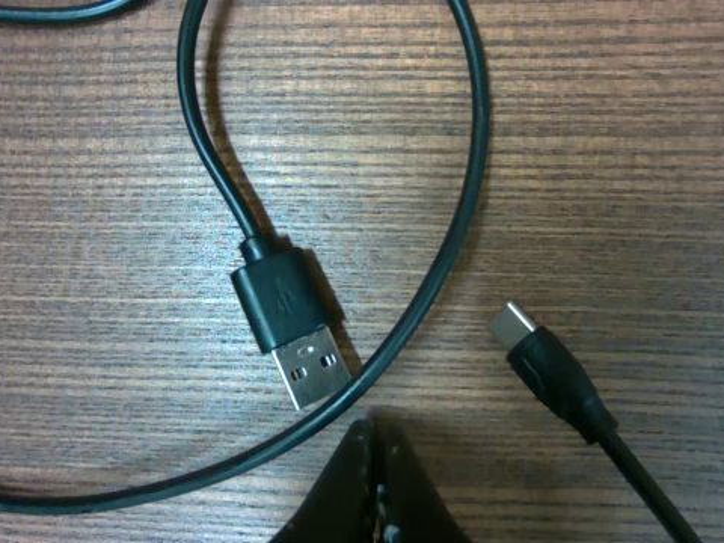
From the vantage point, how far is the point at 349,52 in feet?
0.340

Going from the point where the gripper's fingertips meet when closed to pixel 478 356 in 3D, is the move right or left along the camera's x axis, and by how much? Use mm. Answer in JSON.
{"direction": "right", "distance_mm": 21}

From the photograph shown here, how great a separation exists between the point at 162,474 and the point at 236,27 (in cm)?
9.9

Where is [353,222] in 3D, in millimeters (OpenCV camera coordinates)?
(-2, -10, 103)

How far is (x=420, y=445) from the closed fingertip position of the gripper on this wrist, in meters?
0.010

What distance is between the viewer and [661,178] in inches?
3.74

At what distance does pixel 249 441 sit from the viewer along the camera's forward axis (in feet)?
0.346

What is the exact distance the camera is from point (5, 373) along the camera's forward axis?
113mm

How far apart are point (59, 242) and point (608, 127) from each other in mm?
121

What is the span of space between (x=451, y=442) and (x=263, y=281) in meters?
0.050

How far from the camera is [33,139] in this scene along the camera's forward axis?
11.3 centimetres

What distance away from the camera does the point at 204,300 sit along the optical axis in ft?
0.350

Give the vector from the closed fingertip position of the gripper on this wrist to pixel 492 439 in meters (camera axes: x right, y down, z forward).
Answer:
(0.023, 0.000, 0.003)

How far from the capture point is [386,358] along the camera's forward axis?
0.097m

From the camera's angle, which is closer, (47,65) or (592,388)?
(592,388)

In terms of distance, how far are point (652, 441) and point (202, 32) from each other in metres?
0.127

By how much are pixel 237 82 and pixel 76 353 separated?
0.229 feet

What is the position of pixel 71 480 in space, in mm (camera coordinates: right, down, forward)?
(-65, 47, 111)

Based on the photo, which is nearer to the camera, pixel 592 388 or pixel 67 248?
pixel 592 388

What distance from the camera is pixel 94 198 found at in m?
0.111

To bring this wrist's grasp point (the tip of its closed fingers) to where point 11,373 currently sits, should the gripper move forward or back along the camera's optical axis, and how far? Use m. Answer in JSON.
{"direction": "forward", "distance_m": 0.018}

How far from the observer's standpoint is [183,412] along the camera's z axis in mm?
107

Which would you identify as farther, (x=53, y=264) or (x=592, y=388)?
(x=53, y=264)

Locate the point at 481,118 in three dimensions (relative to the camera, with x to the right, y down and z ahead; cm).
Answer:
(2.4, -3.1, 9.7)

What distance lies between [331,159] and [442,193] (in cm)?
2.5
